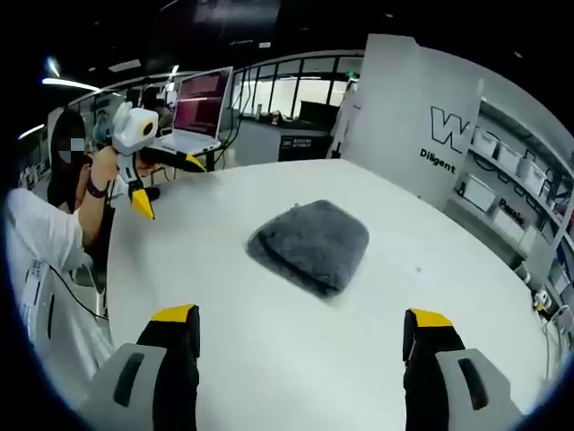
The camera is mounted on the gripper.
**Question:** Which object, the spot at (377, 139) or the spot at (190, 209), has more distance to the camera?
**Answer:** spot at (377, 139)

**Question:** Say whether the spot at (372, 338) is located less than 0.11 meters from the camera that shot this. Return a boolean.
**Answer:** false

**Question:** Is the spot at (275, 151) less than 5.3 meters away from where the picture was taken? Return a boolean.
**Answer:** true

